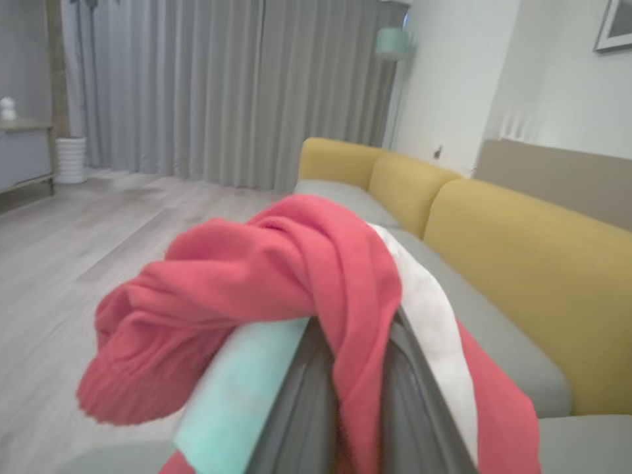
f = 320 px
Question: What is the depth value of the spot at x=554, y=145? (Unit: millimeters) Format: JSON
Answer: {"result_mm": 1539}

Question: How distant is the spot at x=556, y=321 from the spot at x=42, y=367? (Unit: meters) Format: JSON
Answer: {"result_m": 1.50}

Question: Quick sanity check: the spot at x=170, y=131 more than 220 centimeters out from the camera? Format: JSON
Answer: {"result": true}

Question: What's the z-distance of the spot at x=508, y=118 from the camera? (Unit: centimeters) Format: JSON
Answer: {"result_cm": 168}

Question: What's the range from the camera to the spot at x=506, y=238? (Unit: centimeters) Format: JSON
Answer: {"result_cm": 105}

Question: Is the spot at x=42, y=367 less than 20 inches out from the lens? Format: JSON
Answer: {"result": false}

